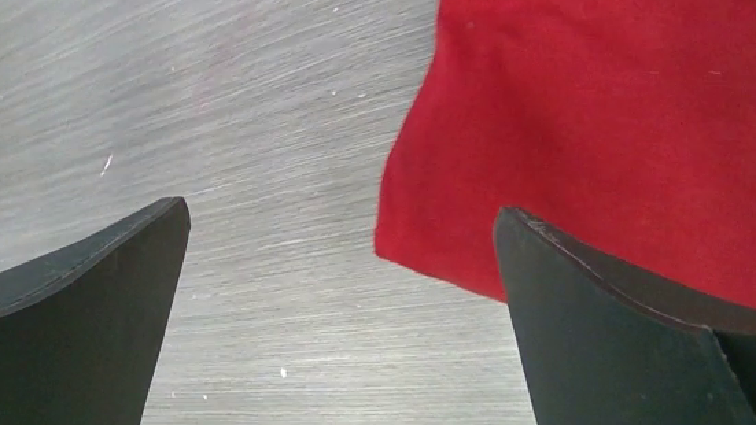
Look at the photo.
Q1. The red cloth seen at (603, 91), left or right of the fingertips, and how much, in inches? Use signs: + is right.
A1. 4.2

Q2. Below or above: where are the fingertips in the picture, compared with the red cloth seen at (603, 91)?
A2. Below.

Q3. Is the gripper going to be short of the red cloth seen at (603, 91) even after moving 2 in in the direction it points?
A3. Yes.

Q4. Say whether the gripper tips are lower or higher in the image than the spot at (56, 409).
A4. Higher.

